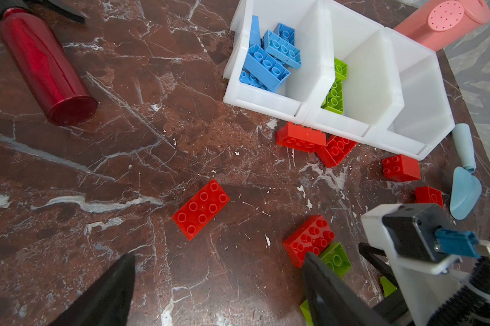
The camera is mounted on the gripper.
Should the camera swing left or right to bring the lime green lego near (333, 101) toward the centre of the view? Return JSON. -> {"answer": "right"}
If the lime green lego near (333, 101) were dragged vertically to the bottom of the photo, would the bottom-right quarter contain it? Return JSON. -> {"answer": "yes"}
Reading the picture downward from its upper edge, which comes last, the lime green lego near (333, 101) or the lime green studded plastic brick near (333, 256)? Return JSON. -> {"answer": "the lime green studded plastic brick"}
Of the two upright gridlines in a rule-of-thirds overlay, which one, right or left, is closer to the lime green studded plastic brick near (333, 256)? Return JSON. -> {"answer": "right"}
